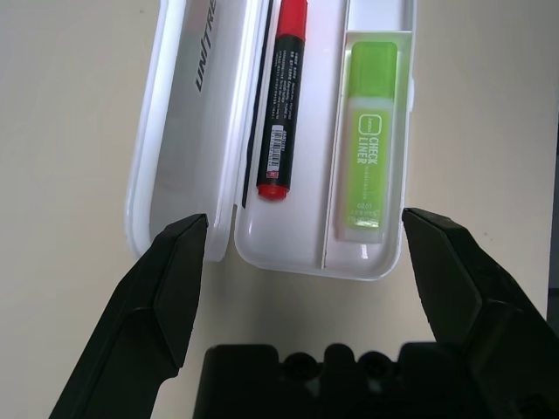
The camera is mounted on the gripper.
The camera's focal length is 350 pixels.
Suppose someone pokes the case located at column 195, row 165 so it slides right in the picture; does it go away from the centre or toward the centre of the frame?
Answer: toward the centre
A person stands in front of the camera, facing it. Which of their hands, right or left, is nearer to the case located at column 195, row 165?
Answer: right
